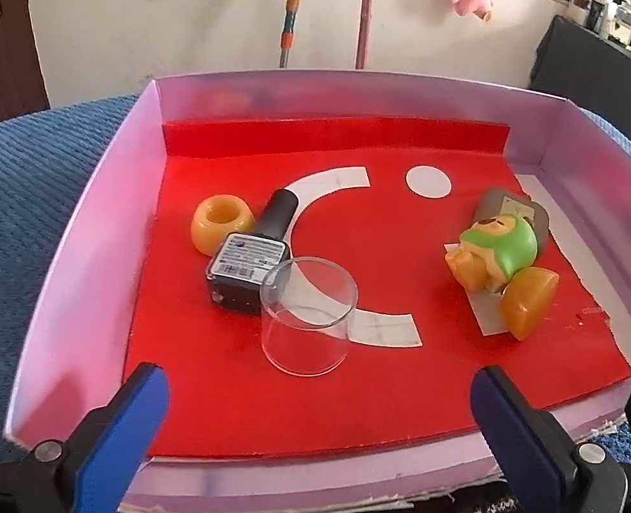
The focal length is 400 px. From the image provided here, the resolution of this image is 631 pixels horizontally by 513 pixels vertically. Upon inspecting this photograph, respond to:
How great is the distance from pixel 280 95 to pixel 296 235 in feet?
0.307

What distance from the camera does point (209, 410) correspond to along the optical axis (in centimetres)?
14.8

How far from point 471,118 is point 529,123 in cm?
5.5

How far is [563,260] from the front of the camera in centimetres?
22.0

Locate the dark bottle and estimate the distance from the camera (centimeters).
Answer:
(251, 267), 17.8 centimeters

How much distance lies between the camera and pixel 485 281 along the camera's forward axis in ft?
0.607

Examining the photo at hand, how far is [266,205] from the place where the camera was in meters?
0.217

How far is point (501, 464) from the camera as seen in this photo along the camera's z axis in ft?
0.278

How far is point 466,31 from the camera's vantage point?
1145 mm

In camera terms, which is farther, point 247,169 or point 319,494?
point 247,169

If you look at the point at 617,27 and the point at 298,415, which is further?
the point at 617,27

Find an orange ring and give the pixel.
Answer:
(222, 222)

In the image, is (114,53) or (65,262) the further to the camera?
(114,53)

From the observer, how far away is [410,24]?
1118 millimetres

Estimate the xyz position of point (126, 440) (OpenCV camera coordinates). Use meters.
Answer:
(-0.046, 0.044, 0.081)

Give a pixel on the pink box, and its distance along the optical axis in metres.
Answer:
(78, 260), 0.126 metres

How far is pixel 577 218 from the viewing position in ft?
0.841

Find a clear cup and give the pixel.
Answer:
(309, 324)

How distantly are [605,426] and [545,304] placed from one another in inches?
2.74

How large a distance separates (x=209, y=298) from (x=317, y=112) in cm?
14.3

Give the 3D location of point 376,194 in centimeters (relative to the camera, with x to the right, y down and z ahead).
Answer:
(4.0, -4.0, 25.3)
